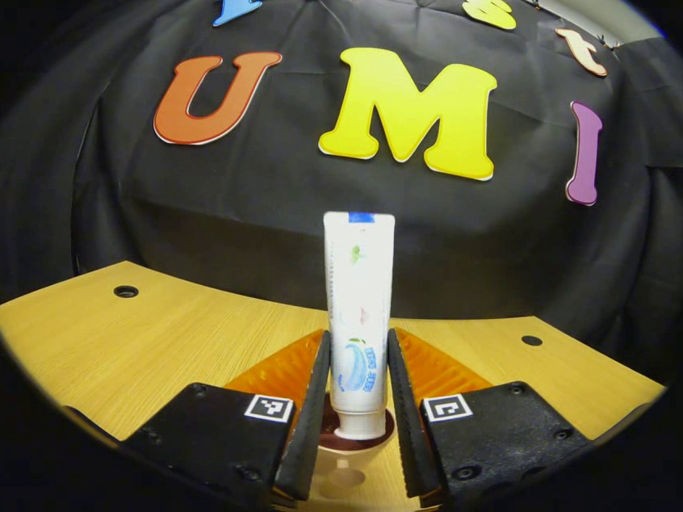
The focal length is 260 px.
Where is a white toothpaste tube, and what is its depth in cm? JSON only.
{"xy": [358, 286], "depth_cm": 11.6}
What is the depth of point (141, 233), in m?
0.405
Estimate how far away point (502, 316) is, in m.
0.516
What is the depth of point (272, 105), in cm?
42.3
